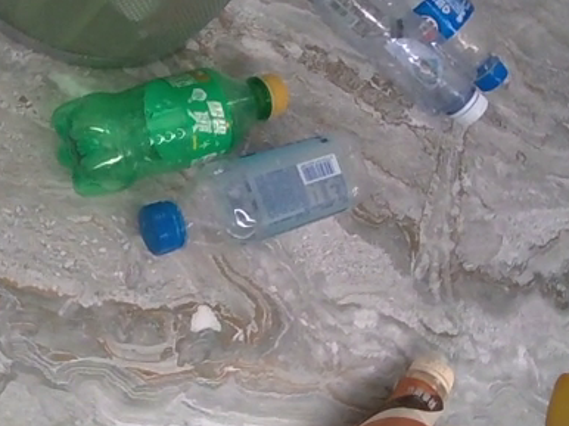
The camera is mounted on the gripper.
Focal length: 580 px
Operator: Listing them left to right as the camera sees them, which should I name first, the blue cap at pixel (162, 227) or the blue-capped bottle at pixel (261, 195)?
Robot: the blue cap
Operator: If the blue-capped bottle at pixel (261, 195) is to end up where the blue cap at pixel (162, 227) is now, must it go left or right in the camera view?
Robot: left
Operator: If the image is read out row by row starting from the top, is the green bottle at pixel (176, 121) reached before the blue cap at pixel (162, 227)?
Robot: yes
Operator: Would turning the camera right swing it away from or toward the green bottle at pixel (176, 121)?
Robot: away from
